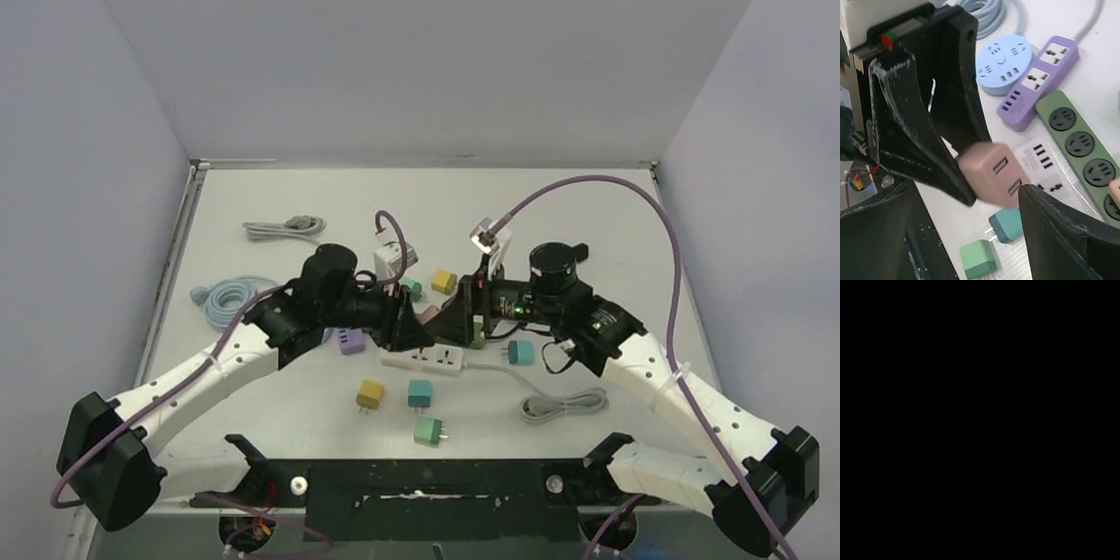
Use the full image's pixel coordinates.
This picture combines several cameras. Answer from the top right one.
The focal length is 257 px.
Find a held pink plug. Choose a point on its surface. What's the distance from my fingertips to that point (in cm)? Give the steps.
Where the fingertips would meet: pixel (964, 186), depth ≈ 14.9 cm
Held pink plug: pixel (991, 172), depth ≈ 15.7 cm
Ahead = object depth − fingertip depth = 15.7 − 14.9 = 0.8 cm
Right of the fingertips ≈ 1.6 cm
Down from the fingertips ≈ -0.8 cm
Distance = √(ahead² + right² + down²) = √(0.8² + 1.6² + (-0.8)²) = 2.0 cm
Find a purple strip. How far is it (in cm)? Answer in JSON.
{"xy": [1042, 74], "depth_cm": 39.5}
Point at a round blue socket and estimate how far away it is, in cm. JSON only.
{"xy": [1004, 58], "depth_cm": 44.1}
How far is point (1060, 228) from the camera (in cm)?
8.3
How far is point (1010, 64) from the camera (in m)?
0.43
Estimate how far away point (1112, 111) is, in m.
0.36
